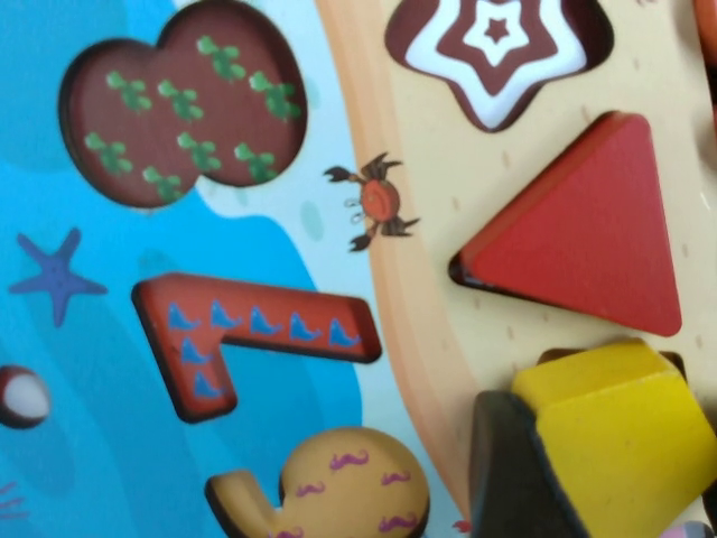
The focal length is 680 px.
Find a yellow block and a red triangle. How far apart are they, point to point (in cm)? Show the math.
Yellow block: at (625, 432), depth ≈ 10.4 cm
Red triangle: at (578, 243), depth ≈ 10.1 cm
Gap in the image plane ≈ 2.9 cm
Depth gap = 10.4 − 10.1 = 0.3 cm
Total distance = √(gap in the image plane² + depth gap²) = √(2.9² + 0.3²) = 2.9 cm
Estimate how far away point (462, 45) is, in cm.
10.5
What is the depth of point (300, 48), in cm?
10.2
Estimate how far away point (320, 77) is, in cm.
10.2
